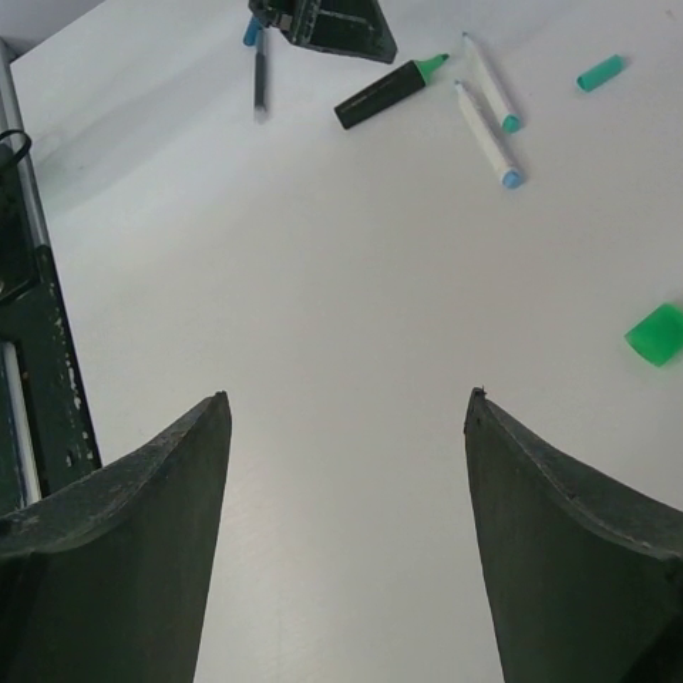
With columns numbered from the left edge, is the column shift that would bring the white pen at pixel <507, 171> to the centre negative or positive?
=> negative
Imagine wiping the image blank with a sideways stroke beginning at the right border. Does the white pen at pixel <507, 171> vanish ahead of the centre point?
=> yes
